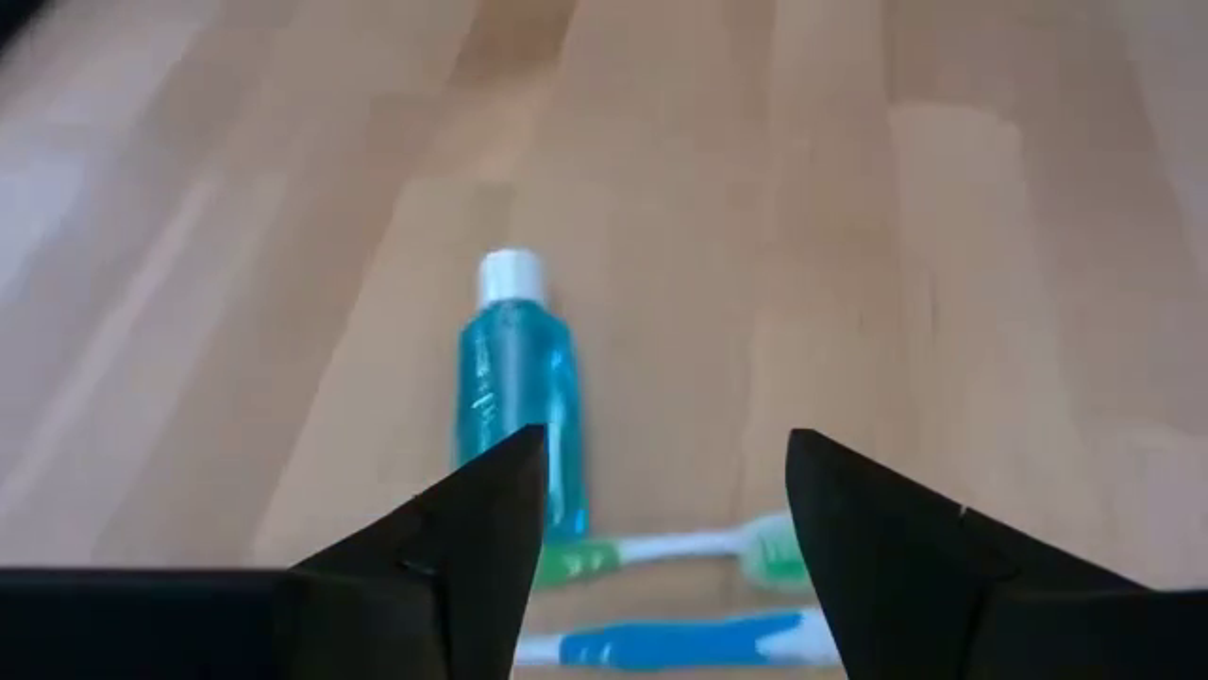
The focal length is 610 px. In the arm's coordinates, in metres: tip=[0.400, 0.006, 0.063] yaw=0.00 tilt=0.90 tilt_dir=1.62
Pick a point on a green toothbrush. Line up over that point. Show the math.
Green toothbrush: at (652, 554)
Where the gripper would land: (661, 546)
Gap right in the picture ≈ -0.003 m
Gap up in the picture ≈ -0.002 m
Picture right, in the arm's axes = (cos(yaw), sin(yaw)) = (cos(0.00), sin(0.00)) = (1.000, 0.000)
Picture up, in the arm's axes = (-sin(yaw), cos(yaw)) = (0.000, 1.000)
Move = gap right · picture right + gap up · picture up = -0.003 · (1.000, 0.000) + (-0.002) · (0.000, 1.000) = (-0.003, -0.002) m
New position = tip + move = (0.400, 0.006) + (-0.003, -0.002) = (0.397, 0.004) m
Length of the move = √((-0.003)² + (-0.002)²) = 0.004 m
Lined up already (within 0.02 m)? 0.004 < 0.02, so yes
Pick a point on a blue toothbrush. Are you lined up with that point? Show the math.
Blue toothbrush: at (680, 639)
Where the gripper would land: (661, 546)
Gap right in the picture ≈ 0.004 m
Gap up in the picture ≈ -0.024 m
Picture right, in the arm's axes = (cos(yaw), sin(yaw)) = (cos(0.00), sin(0.00)) = (1.000, 0.000)
Picture up, in the arm's axes = (-sin(yaw), cos(yaw)) = (0.000, 1.000)
Move = gap right · picture right + gap up · picture up = 0.004 · (1.000, 0.000) + (-0.024) · (0.000, 1.000) = (0.004, -0.024) m
New position = tip + move = (0.400, 0.006) + (0.004, -0.024) = (0.404, -0.018) m
Length of the move = √(0.004² + (-0.024)²) = 0.024 m
Lined up (within 0.02 m)? 0.024 ≥ 0.02, so no
